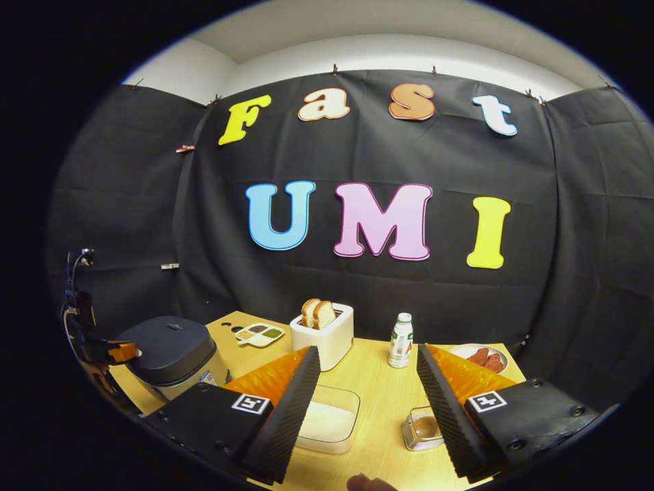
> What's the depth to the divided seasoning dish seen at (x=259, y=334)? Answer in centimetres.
70.8 centimetres.
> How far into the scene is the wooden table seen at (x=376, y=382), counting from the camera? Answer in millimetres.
467 millimetres.
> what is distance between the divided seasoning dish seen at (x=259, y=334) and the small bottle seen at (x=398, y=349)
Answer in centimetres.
48.9 centimetres.
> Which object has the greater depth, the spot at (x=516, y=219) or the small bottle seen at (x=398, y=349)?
The spot at (x=516, y=219).
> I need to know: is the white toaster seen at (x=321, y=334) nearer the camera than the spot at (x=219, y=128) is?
Yes.
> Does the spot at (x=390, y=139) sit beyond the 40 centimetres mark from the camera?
Yes.
